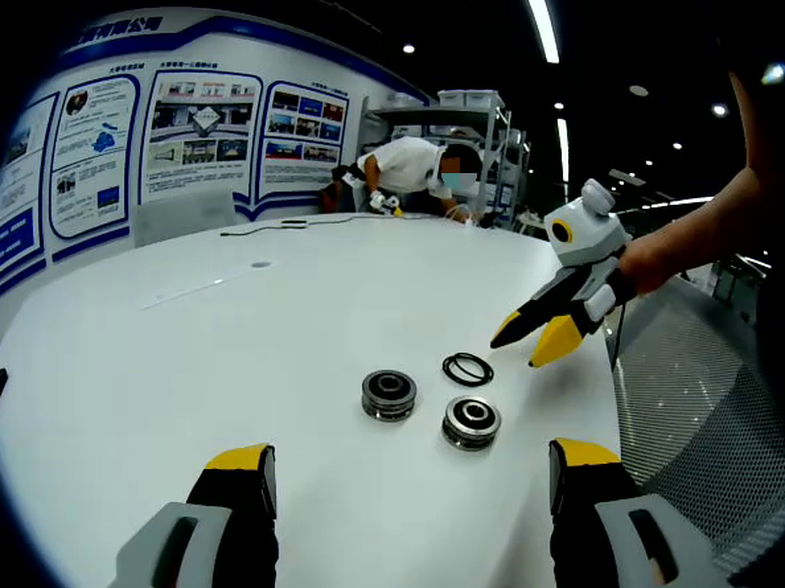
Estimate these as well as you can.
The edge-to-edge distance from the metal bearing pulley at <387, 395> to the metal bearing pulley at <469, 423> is 0.024 metres.
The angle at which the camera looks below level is 22°.
